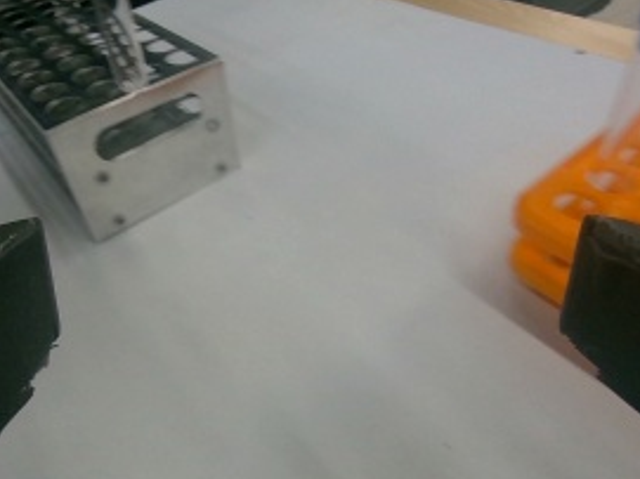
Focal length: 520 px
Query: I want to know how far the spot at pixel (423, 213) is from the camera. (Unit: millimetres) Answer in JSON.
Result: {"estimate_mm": 285}
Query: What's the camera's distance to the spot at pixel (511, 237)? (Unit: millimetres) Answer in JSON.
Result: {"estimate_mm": 269}
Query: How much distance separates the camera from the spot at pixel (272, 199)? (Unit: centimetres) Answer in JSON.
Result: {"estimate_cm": 30.0}
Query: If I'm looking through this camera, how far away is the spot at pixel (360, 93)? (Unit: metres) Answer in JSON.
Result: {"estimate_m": 0.380}
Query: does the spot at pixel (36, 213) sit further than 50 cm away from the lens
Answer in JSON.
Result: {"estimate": false}
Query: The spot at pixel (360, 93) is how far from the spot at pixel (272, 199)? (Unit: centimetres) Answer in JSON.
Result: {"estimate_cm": 12.9}
